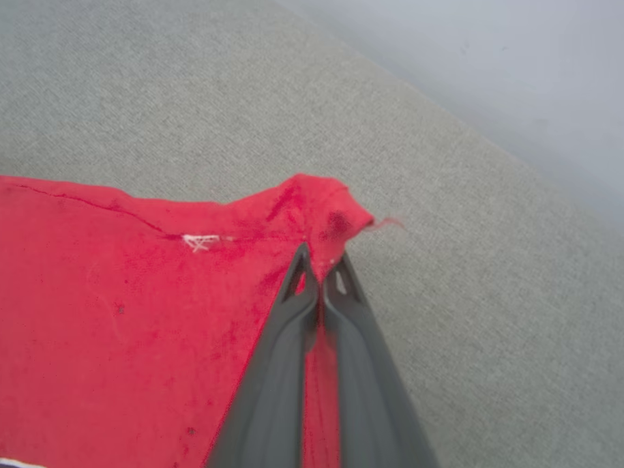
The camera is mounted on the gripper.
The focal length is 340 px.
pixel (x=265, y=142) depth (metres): 0.26
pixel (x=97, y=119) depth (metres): 0.25
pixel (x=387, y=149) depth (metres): 0.27
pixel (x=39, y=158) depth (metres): 0.24
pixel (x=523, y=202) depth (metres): 0.26
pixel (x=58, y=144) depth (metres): 0.24
